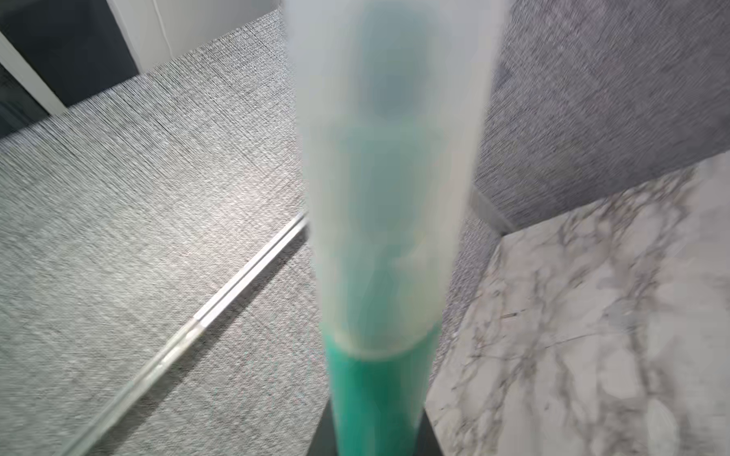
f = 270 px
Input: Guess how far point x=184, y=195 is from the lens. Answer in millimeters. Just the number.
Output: 609
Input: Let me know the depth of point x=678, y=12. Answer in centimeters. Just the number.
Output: 42.3
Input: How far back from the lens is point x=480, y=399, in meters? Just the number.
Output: 0.470
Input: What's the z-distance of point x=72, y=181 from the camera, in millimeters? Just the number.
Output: 540
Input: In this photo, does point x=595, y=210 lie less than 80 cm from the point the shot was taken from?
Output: yes
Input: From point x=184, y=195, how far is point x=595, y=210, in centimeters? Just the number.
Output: 88.3
